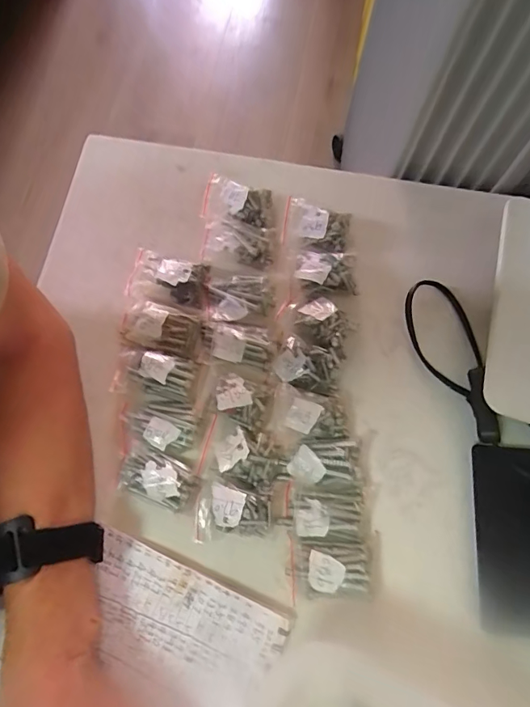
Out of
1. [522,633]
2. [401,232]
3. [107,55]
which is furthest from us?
[107,55]

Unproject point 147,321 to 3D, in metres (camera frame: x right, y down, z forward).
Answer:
(-0.095, -0.026, 0.365)

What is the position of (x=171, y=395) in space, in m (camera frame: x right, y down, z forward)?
(-0.073, 0.033, 0.356)

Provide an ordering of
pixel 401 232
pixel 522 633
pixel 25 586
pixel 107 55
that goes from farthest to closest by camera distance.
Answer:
pixel 107 55, pixel 401 232, pixel 522 633, pixel 25 586

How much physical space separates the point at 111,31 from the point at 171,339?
1032 mm

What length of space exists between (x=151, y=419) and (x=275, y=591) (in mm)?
156

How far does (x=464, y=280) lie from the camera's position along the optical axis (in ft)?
1.303

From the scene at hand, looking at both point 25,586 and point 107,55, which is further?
point 107,55

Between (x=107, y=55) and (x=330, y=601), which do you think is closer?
(x=330, y=601)

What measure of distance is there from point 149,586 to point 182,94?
1.093 metres

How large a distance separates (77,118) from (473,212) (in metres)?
0.985

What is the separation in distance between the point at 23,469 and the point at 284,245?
0.860 ft

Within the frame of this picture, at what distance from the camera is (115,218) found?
424mm

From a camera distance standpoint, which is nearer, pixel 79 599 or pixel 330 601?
pixel 79 599

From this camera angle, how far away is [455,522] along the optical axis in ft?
1.134

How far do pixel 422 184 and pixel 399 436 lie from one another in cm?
24.0

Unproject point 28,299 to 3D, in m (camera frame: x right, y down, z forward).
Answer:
(-0.158, -0.036, 0.302)

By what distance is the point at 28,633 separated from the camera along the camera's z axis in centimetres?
26.4

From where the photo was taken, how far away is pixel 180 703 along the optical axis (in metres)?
0.301

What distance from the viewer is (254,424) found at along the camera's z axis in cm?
35.1

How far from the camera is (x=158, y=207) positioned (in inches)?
16.63

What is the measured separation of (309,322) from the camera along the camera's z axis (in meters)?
0.371

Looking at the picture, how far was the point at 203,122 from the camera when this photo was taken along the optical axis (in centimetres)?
105.5
